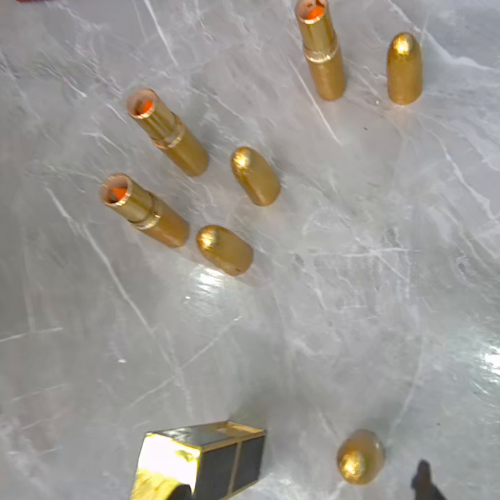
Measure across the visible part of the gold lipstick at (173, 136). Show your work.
Physical size ≈ 5.6 cm
Edges: (132, 94), (205, 169)
Size in pixels = sqrt((205 - 132)^2 + (169 - 94)^2) = 105 px
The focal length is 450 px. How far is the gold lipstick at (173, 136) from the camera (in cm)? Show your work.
Distance from the camera = focal length * physical size / size in pixels = 450 * 5.6 / 105 = 24.0 cm
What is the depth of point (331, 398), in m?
0.22
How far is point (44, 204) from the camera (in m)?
0.29
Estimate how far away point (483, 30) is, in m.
0.26
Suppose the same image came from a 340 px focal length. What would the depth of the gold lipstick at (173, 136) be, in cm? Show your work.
Distance from the camera = focal length * physical size / size in pixels = 340 * 5.6 / 105 = 18.1 cm
